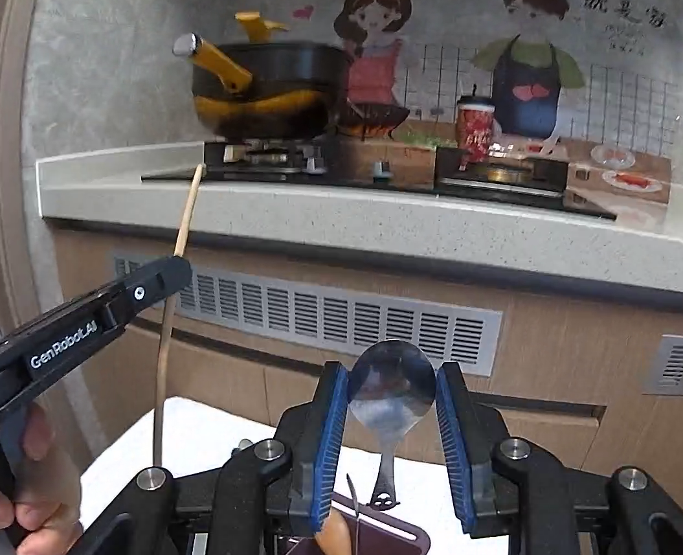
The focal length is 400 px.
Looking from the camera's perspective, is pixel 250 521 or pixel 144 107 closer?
pixel 250 521

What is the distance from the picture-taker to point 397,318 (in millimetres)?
431

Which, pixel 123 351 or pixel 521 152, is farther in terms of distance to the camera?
pixel 521 152

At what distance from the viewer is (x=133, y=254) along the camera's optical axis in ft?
1.81

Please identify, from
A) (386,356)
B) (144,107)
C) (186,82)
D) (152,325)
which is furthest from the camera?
(186,82)

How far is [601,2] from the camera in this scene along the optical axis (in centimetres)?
62.1

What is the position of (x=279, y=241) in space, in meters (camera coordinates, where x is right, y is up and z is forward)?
(-0.072, 0.040, 0.454)

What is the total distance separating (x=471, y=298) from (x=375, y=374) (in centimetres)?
31.3

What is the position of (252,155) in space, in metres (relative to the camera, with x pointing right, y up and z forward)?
(-0.170, 0.227, 0.714)

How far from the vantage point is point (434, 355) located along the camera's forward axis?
0.43 meters

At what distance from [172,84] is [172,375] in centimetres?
70.3

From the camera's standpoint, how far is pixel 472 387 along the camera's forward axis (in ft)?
1.39

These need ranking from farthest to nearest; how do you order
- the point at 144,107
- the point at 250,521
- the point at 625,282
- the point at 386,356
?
the point at 144,107 → the point at 625,282 → the point at 386,356 → the point at 250,521

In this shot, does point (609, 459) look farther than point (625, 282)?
Yes

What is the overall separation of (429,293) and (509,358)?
11.5 centimetres

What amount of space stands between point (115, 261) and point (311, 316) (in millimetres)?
358

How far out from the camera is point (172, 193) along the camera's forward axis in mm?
459

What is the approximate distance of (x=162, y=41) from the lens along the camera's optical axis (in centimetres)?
77.8

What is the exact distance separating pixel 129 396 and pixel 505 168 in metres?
0.80

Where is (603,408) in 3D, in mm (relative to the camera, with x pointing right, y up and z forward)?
(305, -159, 380)

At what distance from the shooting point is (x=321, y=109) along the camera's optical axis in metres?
0.65

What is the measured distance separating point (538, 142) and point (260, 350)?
0.74 meters

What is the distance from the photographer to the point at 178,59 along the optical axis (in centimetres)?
85.0
